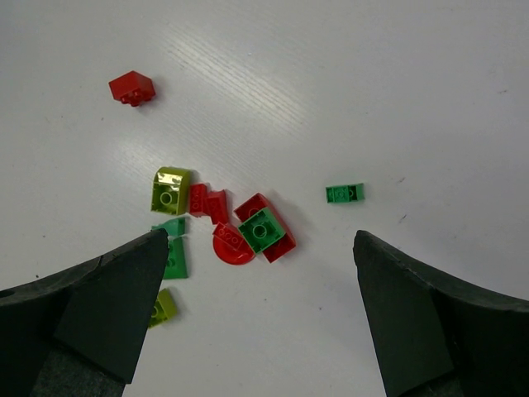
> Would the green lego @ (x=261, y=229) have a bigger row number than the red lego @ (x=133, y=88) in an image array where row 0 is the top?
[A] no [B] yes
[B]
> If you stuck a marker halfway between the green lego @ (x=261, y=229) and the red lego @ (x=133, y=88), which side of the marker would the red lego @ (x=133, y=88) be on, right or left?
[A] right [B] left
[B]
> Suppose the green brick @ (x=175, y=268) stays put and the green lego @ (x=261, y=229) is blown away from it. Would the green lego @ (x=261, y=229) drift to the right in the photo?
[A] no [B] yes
[B]
